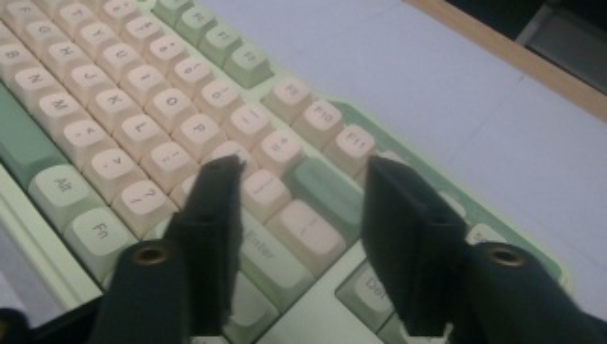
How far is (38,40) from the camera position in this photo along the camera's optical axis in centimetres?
17.5

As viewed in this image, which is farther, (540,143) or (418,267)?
(540,143)

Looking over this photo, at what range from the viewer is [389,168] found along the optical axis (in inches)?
4.05

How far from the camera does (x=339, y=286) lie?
0.480 feet

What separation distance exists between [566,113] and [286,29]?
0.221 metres

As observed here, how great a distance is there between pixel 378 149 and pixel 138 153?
105 mm

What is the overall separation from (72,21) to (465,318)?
0.675ft

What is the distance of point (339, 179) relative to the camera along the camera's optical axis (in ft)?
0.541

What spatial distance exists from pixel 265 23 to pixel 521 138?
0.632ft

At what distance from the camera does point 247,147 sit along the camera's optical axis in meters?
0.170

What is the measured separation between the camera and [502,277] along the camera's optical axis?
0.068 m

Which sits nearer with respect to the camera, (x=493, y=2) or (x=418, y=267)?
(x=418, y=267)

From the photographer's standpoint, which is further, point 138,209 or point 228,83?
point 228,83

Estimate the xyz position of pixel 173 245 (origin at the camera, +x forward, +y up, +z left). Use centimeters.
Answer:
(7.1, -1.3, 2.3)

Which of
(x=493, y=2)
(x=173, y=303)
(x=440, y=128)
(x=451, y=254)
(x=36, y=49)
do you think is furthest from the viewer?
(x=493, y=2)

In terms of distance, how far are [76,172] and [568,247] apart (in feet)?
0.811

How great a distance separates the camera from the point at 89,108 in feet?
0.543

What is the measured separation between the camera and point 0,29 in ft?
0.570

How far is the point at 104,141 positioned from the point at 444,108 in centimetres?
21.9

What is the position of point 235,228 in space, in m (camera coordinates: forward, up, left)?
(0.091, -0.013, 0.015)

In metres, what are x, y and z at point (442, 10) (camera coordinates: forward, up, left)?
(0.423, 0.162, -0.138)

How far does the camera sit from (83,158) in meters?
0.146

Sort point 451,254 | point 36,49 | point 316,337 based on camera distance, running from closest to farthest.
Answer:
point 451,254 → point 316,337 → point 36,49
